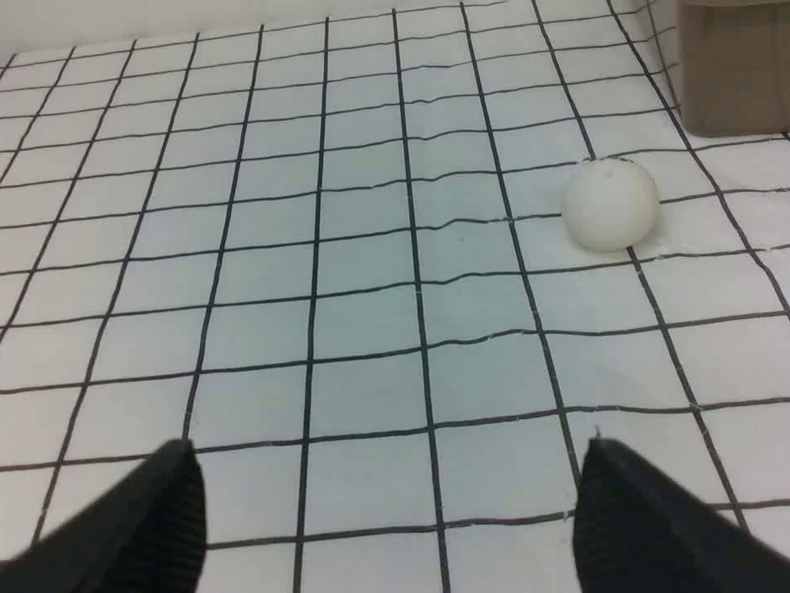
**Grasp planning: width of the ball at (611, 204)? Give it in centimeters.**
4.0 cm

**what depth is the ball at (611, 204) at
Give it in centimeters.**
31.1 cm

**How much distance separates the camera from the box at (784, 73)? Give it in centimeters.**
34.3 cm

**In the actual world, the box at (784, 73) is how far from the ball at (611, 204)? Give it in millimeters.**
114 mm

